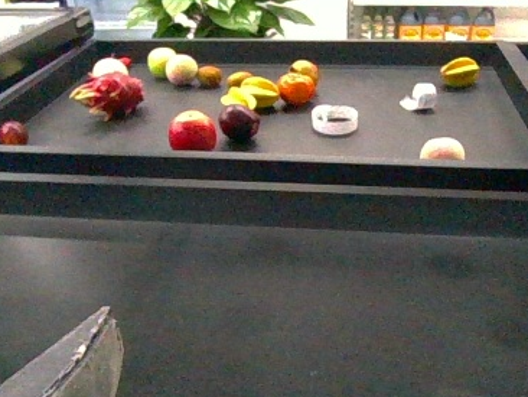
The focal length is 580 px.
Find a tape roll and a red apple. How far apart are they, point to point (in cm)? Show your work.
Tape roll: pixel (332, 120), depth ≈ 121.8 cm
Red apple: pixel (191, 132), depth ≈ 110.1 cm
Gap across the image ≈ 28.0 cm
Depth gap = 121.8 - 110.1 = 11.7 cm
Total distance = sqrt(gap across the image^2 + depth gap^2) = sqrt(28.0^2 + 11.7^2) = 30.3 cm
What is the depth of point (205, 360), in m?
0.681
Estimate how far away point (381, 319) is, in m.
0.734
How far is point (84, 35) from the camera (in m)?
1.567
